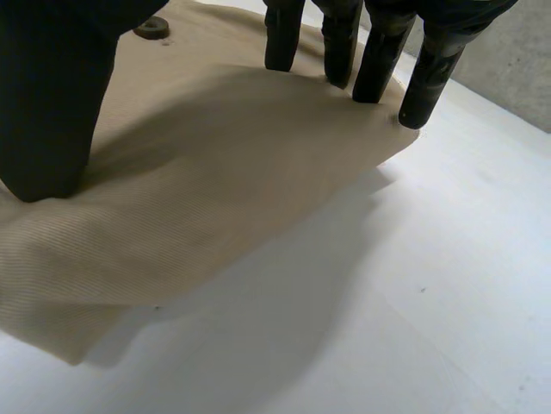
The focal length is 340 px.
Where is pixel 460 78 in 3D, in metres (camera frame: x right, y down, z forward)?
(0.320, -0.215, 0.573)

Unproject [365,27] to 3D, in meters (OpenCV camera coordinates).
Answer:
(0.178, -0.338, 0.644)

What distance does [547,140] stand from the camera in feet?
1.49

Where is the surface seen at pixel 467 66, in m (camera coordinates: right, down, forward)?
(0.326, -0.229, 0.560)

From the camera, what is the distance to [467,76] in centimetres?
56.5

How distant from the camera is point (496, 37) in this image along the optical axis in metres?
0.52

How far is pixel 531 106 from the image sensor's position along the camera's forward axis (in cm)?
52.1

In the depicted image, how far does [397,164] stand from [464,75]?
0.36m

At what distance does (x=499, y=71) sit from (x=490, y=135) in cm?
20.1

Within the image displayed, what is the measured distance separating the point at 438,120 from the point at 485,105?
5.98 inches

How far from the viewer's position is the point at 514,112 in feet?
1.76

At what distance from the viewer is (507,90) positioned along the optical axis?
535mm

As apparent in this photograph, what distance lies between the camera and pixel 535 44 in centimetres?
49.6

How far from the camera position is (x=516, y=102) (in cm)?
53.2

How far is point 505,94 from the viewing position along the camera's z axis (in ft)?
1.77
